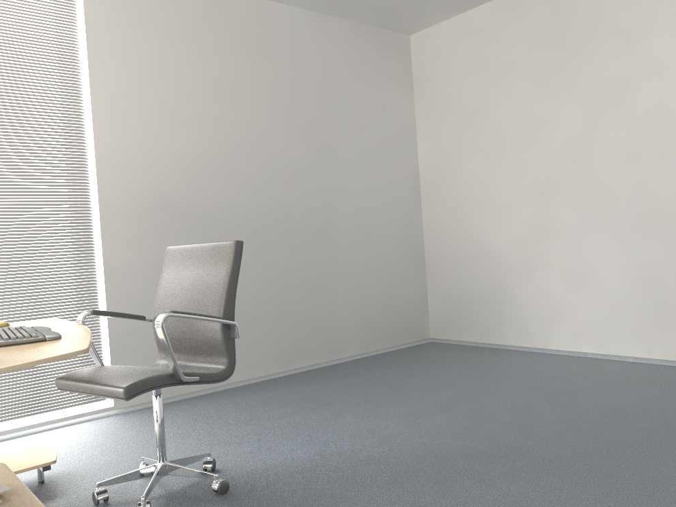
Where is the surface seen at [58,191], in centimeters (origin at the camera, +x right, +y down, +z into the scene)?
(-177, -39, 381)

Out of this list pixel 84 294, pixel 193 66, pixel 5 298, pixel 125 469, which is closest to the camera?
pixel 125 469

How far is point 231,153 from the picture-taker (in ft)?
14.9

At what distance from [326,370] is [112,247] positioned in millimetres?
1910

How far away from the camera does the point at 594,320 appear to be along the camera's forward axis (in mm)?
4623

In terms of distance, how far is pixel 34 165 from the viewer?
3.73 m

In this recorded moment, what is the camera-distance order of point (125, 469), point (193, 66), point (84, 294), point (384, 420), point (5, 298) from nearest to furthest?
point (125, 469) → point (384, 420) → point (5, 298) → point (84, 294) → point (193, 66)

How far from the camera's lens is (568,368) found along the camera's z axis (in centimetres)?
430

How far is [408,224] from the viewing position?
577 cm

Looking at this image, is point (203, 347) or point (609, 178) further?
point (609, 178)

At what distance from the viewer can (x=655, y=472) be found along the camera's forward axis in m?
2.39

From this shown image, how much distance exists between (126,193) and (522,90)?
3229 mm

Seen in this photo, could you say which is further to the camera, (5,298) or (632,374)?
(632,374)

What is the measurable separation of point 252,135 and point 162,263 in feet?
4.07

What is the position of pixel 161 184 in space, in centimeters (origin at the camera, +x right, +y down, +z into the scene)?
(-122, -48, 418)

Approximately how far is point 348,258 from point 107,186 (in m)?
2.13

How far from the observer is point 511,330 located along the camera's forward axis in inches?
204

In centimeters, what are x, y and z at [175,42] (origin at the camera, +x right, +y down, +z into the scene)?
(-116, -150, 429)

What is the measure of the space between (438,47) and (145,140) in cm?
294

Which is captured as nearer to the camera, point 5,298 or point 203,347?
point 203,347

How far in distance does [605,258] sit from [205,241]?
2.98 m

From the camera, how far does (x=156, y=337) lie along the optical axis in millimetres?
2830

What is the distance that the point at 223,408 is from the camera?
3873mm
